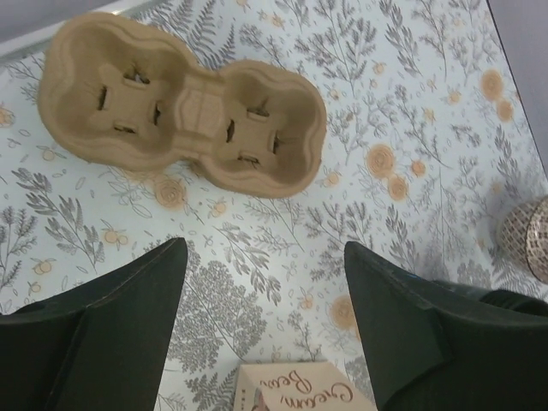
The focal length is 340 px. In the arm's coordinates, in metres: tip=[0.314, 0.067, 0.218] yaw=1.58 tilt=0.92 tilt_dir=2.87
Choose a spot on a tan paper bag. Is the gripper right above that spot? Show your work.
Tan paper bag: pixel (295, 385)
Going straight down, the gripper lands at: (198, 224)
Gap right in the picture ≈ 0.085 m
Gap up in the picture ≈ -0.152 m
Picture right, in the arm's axes = (cos(yaw), sin(yaw)) = (cos(1.58), sin(1.58)) = (-0.009, 1.000)
Picture up, in the arm's axes = (-sin(yaw), cos(yaw)) = (-1.000, -0.009)
Move = gap right × picture right + gap up × picture up = 0.085 × (-0.009, 1.000) + (-0.152) × (-1.000, -0.009) = (0.151, 0.086) m
New position = tip + move = (0.314, 0.067) + (0.151, 0.086) = (0.465, 0.153) m
Distance to move = √(0.151² + 0.086²) = 0.174 m
Lined up (within 0.02 m)? 0.174 ≥ 0.02, so no
